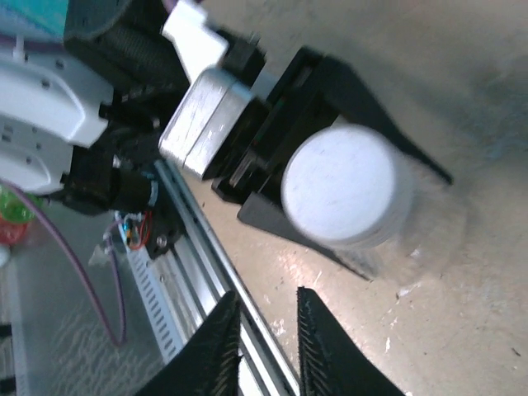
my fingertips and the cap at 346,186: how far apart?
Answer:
around 43 mm
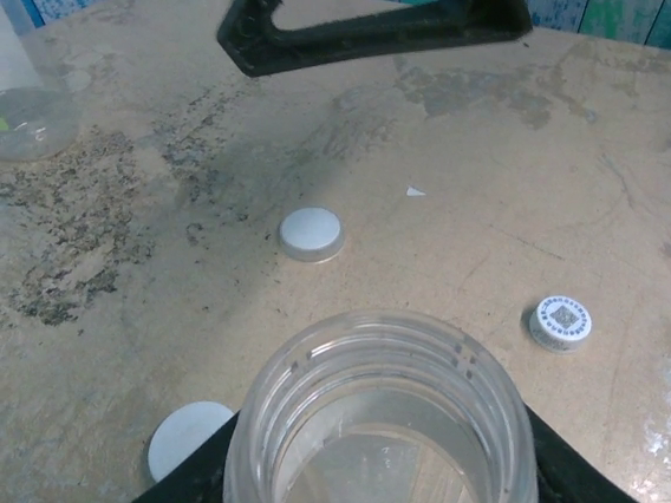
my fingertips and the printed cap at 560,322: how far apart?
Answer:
around 175 mm
